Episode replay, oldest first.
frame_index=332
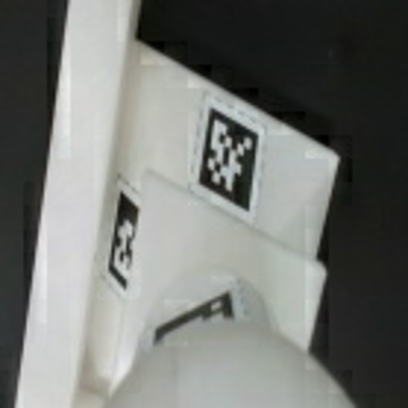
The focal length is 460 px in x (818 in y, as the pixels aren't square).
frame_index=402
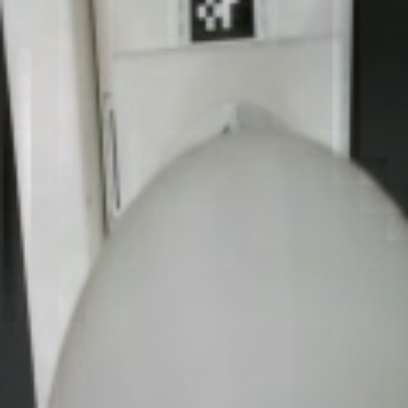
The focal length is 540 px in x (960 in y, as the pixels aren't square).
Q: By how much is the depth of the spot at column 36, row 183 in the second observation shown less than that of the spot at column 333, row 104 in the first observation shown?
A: 2.8 cm
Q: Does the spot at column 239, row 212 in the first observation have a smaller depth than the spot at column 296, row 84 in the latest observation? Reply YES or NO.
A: NO
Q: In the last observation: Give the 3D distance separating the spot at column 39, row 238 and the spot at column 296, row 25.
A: 8.9 cm
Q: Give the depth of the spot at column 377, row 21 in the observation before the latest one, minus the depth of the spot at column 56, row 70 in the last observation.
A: 3.1 cm
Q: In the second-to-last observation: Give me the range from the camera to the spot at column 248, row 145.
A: 18.0 cm
